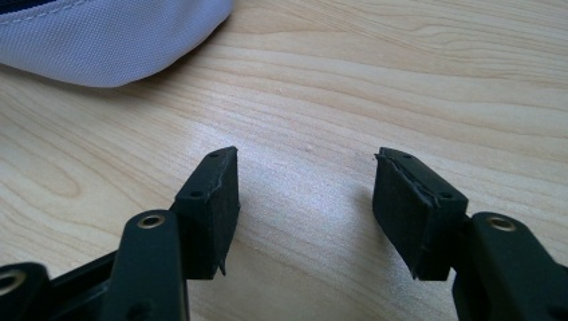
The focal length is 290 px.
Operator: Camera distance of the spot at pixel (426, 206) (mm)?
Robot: 66
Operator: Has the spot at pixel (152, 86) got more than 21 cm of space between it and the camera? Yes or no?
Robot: no
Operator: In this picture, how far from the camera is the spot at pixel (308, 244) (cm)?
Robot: 10
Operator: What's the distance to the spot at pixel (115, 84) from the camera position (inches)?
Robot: 5
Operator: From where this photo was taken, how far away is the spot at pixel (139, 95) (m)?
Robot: 0.14
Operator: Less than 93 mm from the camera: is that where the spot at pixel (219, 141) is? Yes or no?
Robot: no
